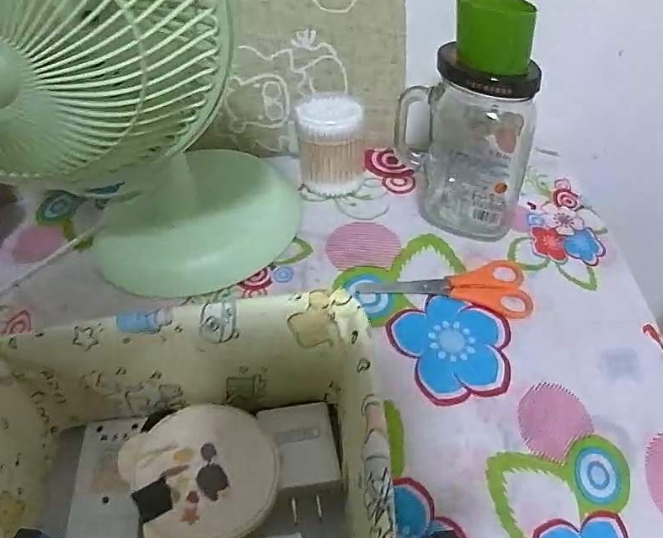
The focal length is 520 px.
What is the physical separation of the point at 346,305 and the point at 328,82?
29.2 centimetres

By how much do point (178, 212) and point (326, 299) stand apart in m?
0.21

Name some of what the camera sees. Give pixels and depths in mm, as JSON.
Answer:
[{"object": "cotton swab jar", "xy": [328, 146], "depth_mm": 409}, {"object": "pale yellow fabric box", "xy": [373, 495], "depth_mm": 170}, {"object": "flowered tablecloth", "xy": [576, 460], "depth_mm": 276}, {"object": "green desk fan", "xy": [38, 66], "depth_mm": 190}, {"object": "green cup", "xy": [495, 35], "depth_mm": 295}]

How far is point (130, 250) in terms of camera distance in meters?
0.38

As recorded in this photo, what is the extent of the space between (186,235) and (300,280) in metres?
0.09

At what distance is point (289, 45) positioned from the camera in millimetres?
425

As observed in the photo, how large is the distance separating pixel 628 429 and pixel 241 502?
0.25 m

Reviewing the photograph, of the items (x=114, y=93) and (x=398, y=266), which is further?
(x=398, y=266)

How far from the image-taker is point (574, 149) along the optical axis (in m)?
0.53

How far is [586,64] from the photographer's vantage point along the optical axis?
45.2 centimetres

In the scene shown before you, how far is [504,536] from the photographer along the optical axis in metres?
0.24

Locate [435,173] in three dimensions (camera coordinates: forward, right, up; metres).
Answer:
(0.380, 0.079, 0.074)

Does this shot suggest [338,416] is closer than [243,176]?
Yes

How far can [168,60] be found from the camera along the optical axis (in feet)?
0.69

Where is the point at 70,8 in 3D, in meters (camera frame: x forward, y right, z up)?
(0.173, -0.096, 0.113)

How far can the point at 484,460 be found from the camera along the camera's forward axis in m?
0.28

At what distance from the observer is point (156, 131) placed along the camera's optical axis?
0.25 metres

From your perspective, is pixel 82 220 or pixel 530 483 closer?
pixel 530 483
